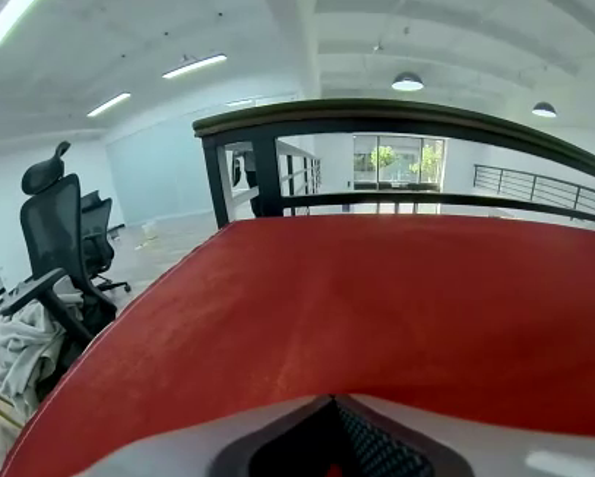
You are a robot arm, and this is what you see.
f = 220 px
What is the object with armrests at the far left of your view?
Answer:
A black office chair
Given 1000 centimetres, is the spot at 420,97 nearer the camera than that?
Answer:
Yes.
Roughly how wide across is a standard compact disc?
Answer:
A standard compact disc is about 12 centimetres across.
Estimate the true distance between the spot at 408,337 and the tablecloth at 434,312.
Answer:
roughly 4 centimetres
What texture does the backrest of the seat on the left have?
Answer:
A see-through mesh
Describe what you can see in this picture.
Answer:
A large red surface fills the foreground, with a dark railing behind it, office chairs to the left, and a bright white room with ceiling lights and a window beyond.
